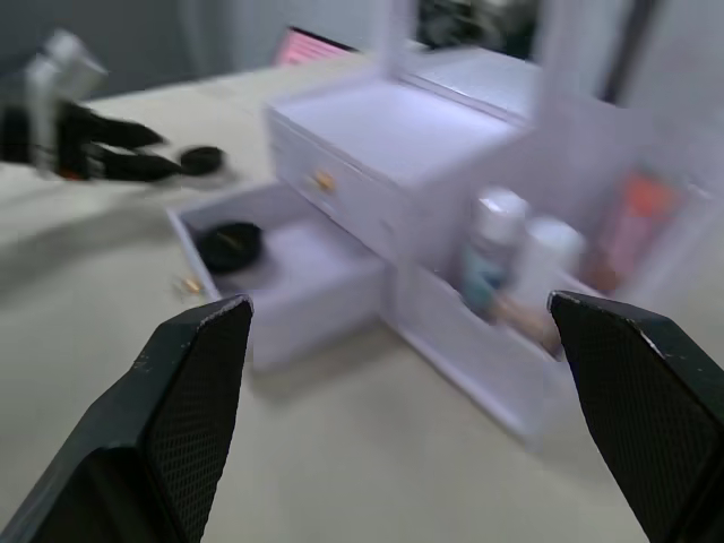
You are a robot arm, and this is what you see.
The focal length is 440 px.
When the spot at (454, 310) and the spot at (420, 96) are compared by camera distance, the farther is the spot at (420, 96).
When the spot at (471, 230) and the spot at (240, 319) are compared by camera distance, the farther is the spot at (471, 230).
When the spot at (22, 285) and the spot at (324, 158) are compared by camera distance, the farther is the spot at (22, 285).
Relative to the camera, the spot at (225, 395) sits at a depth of 8.1 centimetres.
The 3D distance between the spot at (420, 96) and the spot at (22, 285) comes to 35.0 centimetres.
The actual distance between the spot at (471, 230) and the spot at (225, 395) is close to 20.7 centimetres.
